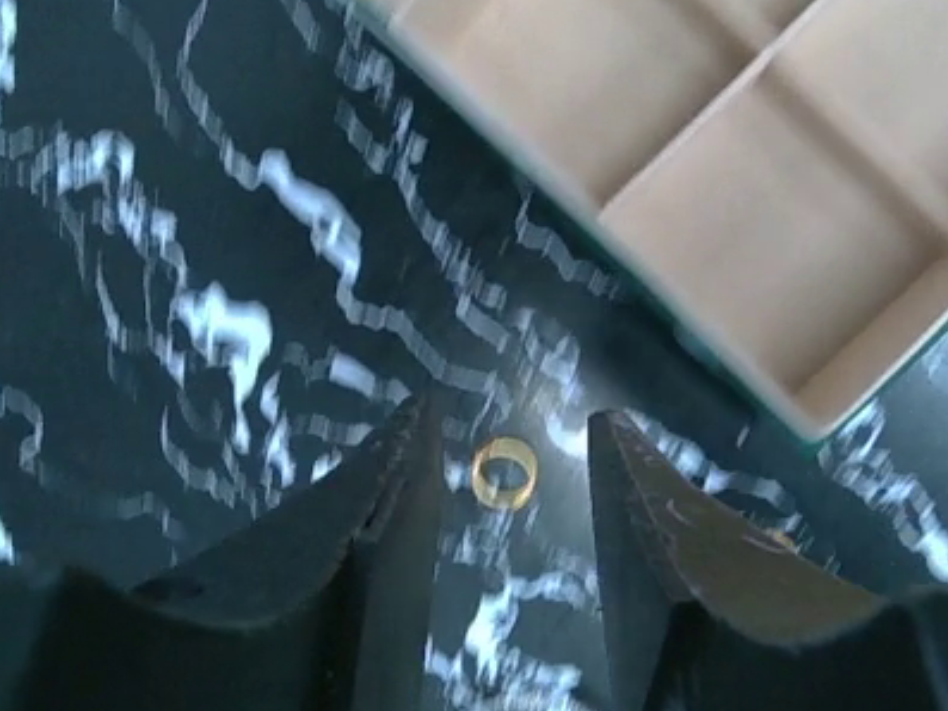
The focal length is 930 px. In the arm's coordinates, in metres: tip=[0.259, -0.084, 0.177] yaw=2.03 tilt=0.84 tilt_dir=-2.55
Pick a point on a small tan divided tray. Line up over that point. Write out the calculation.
Small tan divided tray: pixel (817, 1)
Where the gripper would land: (599, 346)
Error right in the picture ≈ 0.064 m
Error up in the picture ≈ 0.103 m
Picture right, in the arm's axes = (cos(yaw), sin(yaw)) = (cos(2.03), sin(2.03)) = (-0.443, 0.896)
Picture up, in the arm's axes = (-sin(yaw), cos(yaw)) = (-0.896, -0.443)
Move = error right × picture right + error up × picture up = 0.064 × (-0.443, 0.896) + 0.103 × (-0.896, -0.443) = (-0.121, 0.012) m
New position = tip + move = (0.259, -0.084) + (-0.121, 0.012) = (0.138, -0.072) m
Distance to move = √((-0.121)² + 0.012²) = 0.122 m
Lined up before moving (within 0.02 m)? 0.122 ≥ 0.02, so no
